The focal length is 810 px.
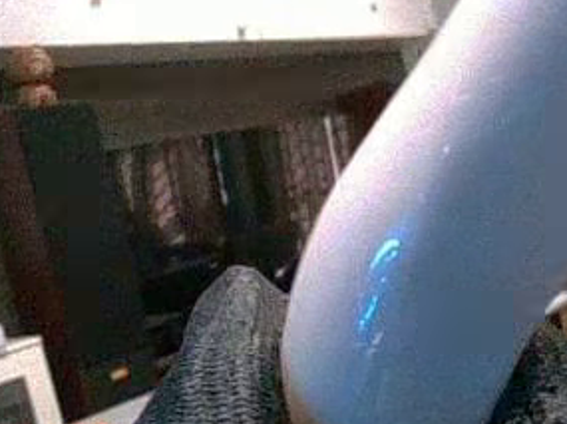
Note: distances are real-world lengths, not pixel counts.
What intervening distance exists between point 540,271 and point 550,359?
0.034 feet

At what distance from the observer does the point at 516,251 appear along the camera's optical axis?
0.215 ft

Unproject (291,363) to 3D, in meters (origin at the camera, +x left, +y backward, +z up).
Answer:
(-0.001, -0.072, -0.014)

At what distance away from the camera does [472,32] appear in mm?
69

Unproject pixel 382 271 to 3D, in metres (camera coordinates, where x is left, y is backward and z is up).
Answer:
(-0.008, -0.066, -0.005)

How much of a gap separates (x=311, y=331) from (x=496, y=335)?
0.051 ft

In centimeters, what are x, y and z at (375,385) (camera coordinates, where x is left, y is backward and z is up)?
(-0.8, -6.6, -1.4)

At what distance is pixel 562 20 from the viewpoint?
65 mm

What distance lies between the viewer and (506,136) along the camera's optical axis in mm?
65

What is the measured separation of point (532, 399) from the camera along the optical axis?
0.218ft

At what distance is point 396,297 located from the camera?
0.216ft

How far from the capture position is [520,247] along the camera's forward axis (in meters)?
0.065

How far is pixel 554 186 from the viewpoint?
65 mm

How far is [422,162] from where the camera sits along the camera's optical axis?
2.63 inches

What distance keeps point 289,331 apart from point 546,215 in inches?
0.98
